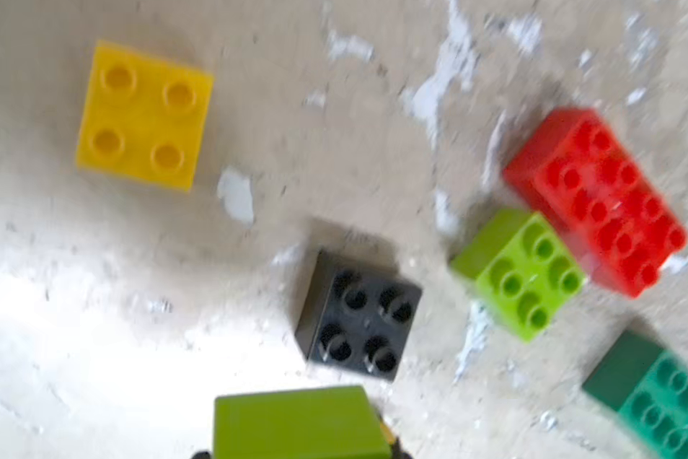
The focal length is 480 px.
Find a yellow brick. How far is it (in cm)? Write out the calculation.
Location: (146, 114)
Opposite edges: (84, 103), (203, 130)
Size in pixels = √((203 − 84)² + (130 − 103)²) = 122 px
Actual size ≈ 3.1 cm
Depth = focal length × actual size ÷ size in pixels = 480 × 3.1 ÷ 122 = 12.2 cm
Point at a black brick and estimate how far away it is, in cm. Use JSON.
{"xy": [356, 316], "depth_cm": 15.4}
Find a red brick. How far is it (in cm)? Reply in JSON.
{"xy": [596, 201], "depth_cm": 16.4}
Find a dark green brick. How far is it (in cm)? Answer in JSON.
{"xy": [668, 412], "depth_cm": 18.9}
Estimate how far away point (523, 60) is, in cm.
17.7
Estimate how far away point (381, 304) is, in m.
0.156
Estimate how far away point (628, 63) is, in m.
0.187
